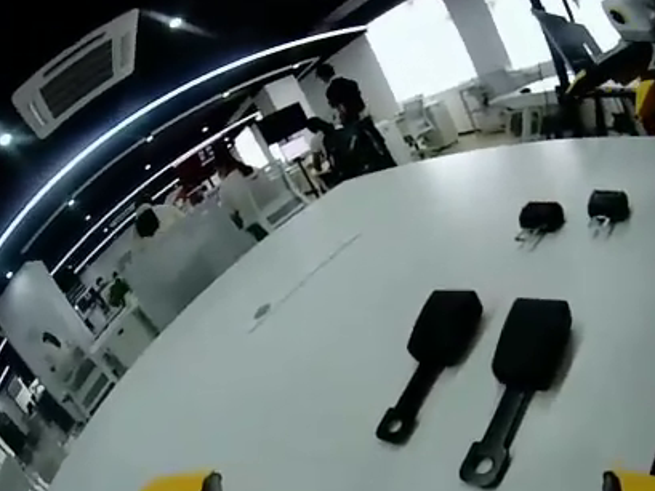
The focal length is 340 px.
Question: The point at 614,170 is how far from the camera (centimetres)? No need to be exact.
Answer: about 39 centimetres

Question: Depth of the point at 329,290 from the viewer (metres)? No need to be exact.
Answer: about 0.53 metres

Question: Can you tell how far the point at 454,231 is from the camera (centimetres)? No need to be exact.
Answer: about 48 centimetres

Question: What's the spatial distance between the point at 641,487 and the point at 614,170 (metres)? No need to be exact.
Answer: about 0.54 metres

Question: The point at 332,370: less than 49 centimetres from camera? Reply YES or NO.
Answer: YES

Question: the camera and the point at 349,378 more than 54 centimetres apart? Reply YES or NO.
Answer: NO

